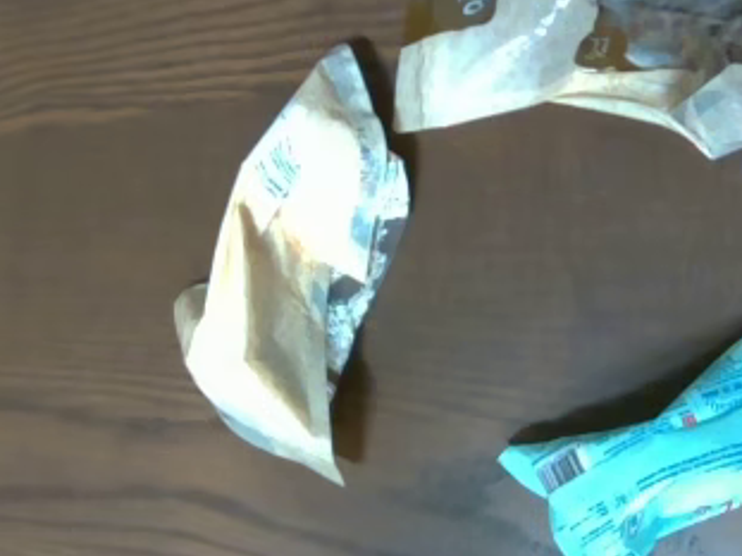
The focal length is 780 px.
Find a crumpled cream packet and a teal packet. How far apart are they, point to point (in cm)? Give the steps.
Crumpled cream packet: at (301, 263), depth ~ 40.0 cm
Teal packet: at (683, 468), depth ~ 30.2 cm
Difference in the image plane ~ 17.3 cm
Depth difference = 40.0 - 30.2 = 9.8 cm
Straight-line distance = sqrt(difference in the image plane**2 + depth difference**2) = sqrt(17.3**2 + 9.8**2) = 19.9 cm
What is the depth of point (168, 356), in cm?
47.0
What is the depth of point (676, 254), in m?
0.344
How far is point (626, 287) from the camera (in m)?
0.354
